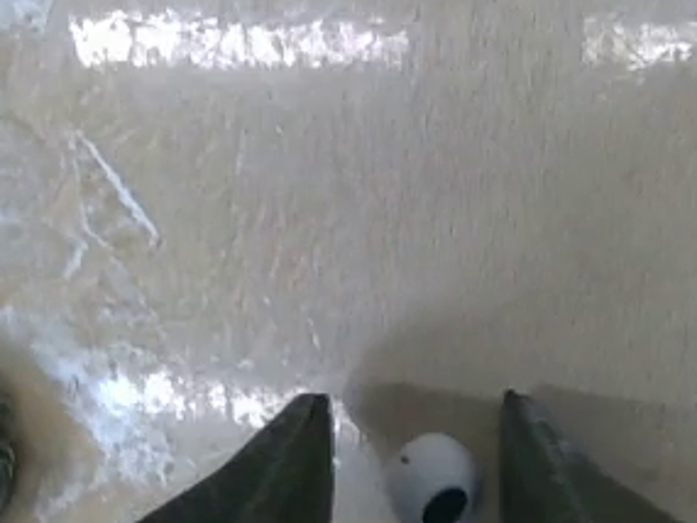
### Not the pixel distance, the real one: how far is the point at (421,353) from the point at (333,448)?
2.3 cm

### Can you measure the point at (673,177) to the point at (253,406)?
7.9 cm

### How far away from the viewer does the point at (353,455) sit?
16.1 cm

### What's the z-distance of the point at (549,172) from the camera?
14.4 cm

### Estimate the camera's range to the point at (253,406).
16.6 cm

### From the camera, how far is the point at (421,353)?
15.4 cm

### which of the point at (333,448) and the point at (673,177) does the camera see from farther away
the point at (333,448)

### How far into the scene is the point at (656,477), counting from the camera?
14.4 cm

